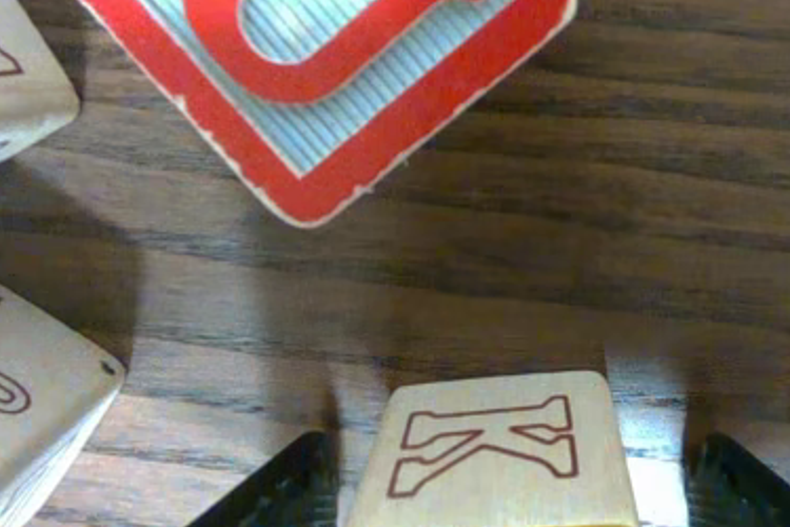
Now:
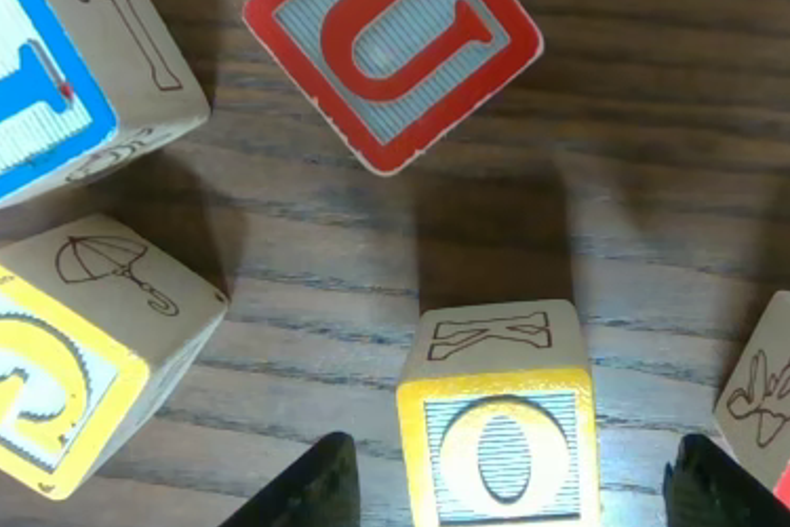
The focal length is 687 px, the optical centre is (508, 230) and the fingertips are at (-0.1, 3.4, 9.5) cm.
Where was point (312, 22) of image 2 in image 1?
out of view
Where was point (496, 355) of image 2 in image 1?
[491, 489]
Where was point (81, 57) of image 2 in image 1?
out of view
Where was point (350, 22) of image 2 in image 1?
out of view
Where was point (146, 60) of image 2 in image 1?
out of view
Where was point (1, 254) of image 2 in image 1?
out of view
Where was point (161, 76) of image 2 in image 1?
out of view
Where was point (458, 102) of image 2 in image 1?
[427, 103]
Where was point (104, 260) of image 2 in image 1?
out of view
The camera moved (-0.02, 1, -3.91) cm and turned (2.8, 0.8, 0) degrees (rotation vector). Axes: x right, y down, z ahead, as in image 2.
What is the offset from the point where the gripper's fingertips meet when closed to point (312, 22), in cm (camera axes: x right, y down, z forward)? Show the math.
Match in image 1: out of view, so can't triangulate
Estimated depth: about 9.0 cm
Right of the camera = (x - centre x) * depth / focal length = (312 - 508) * 9.0 / 687 = -2.6 cm
Down from the camera = (y - centre y) * depth / focal length = (22 - 230) * 9.0 / 687 = -2.7 cm
Offset = (right, down, depth) - fingertips = (-2.6, -2.7, 9.0) - (-0.1, 3.4, 9.5) = (-2.5, -6.1, -0.5) cm
Is that point where the fingertips would close? no
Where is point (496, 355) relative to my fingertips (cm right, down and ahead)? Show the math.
Match in image 1: (491, 489)
Lens distortion: small
Without the rotation = (491, 489) rotated by (-2.8, -0.8, 0) degrees = (481, 528)
Disparity in y = 528 - 355 = 173 px
Pixels from centre = 528 - 230 = 298 px
Depth = (focal length * move down - pixels from centre * move ahead) / disparity = (687 * 1 - 298 * (-3.91)) / 173 = (687 - (-1165.18)) / 173 = 1852.18 / 173 = 10.7 cm
Right of the camera = (x - centre x) * depth / focal length = (496 - 508) * 10.7 / 687 = -0.2 cm
Down from the camera = (y - centre y) * depth / focal length = (355 - 230) * 10.7 / 687 = 1.9 cm
Offset = (right, down, depth) - fingertips = (-0.2, 1.9, 10.7) - (-0.1, 3.4, 9.5) = (-0.1, -1.5, 1.2) cm
Is that point where the fingertips would close? no
